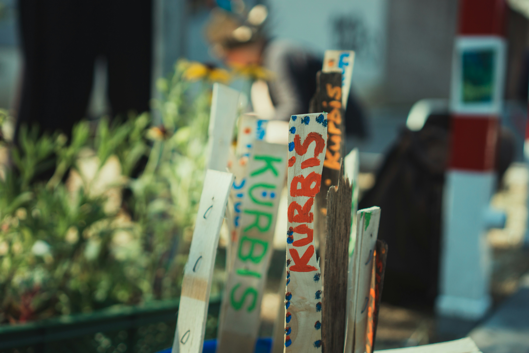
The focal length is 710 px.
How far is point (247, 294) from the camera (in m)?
1.460
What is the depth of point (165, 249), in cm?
208.7
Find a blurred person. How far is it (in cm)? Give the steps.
Pixel: (278, 62)
Edges: (211, 16), (364, 136)
Size in the image = √((364 - 211)² + (136 - 16)²) = 194 px
Physical size ≈ 75.0 cm
Distance from the camera = focal length · physical size / size in the image = 710 · 75.0 / 194 = 274.5 cm
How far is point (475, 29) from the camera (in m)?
2.343
